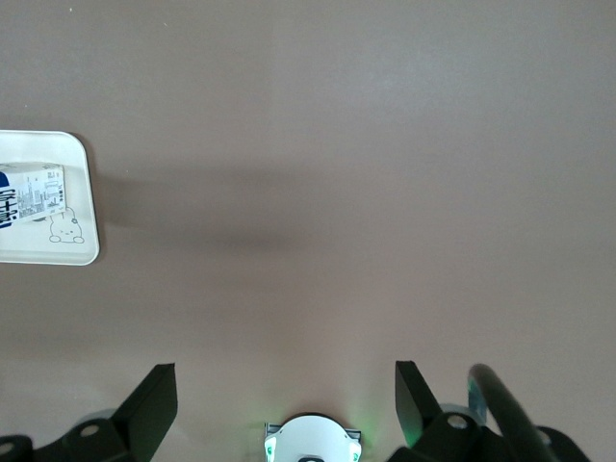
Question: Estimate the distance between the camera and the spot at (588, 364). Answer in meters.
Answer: about 0.654 m

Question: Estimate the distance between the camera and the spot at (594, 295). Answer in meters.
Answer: about 0.614 m

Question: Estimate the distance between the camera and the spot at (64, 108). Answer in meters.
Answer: about 0.563 m

